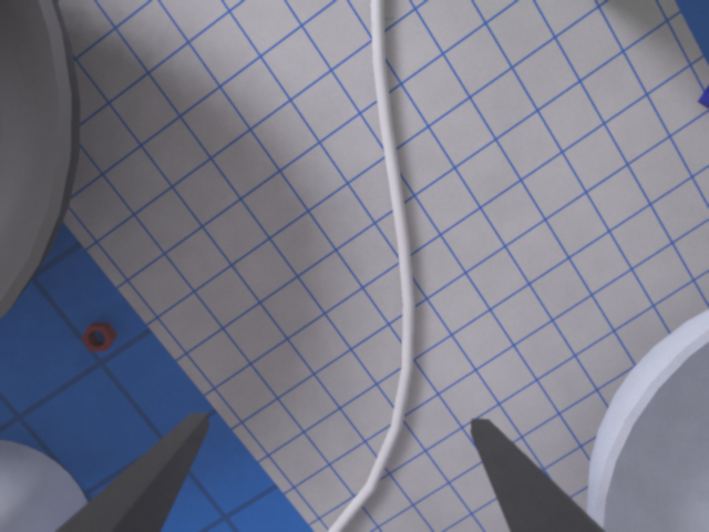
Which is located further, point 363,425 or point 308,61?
point 363,425

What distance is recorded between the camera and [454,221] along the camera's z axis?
0.181 meters

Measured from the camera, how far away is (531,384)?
19.4 cm

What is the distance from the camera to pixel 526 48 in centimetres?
17.1

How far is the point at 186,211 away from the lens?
0.179 metres

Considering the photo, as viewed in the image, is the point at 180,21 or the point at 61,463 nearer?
the point at 180,21

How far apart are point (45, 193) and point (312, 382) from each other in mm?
112

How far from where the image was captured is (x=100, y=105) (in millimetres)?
171

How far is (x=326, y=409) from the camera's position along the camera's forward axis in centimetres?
19.4

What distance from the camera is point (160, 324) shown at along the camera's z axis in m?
0.186

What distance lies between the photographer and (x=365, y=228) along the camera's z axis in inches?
7.13

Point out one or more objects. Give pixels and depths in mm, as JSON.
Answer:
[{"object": "nut", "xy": [94, 341], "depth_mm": 185}]

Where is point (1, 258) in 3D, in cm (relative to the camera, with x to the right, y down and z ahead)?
(-11.5, -0.2, 16.1)

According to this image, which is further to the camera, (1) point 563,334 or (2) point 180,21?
(1) point 563,334

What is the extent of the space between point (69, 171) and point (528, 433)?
0.184 metres

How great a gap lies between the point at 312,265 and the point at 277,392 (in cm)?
5.2

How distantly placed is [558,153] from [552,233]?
0.094 ft

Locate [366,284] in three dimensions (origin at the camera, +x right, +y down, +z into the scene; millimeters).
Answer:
(4, 7, 185)
